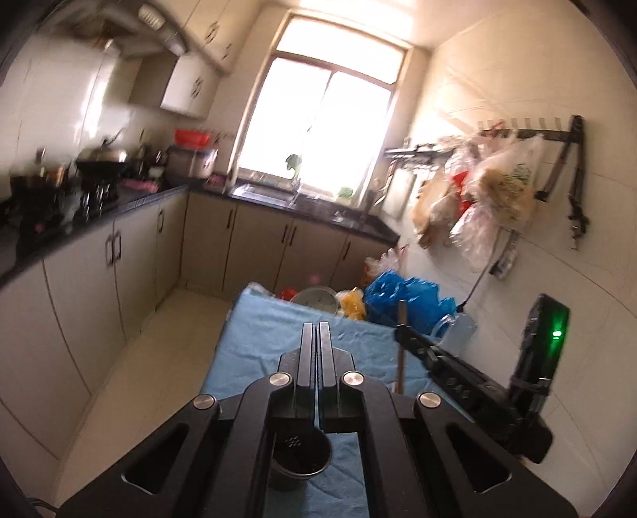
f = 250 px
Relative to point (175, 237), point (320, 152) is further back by 0.54 metres.
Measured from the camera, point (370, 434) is 0.05 metres away.
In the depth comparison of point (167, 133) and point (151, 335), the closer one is point (151, 335).
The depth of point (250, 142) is 1.88 metres.
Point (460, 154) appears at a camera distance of 0.81 metres.
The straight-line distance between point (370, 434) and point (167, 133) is 2.22 metres.
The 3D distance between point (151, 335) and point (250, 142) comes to 1.69 metres.
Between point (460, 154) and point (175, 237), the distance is 1.65 metres.
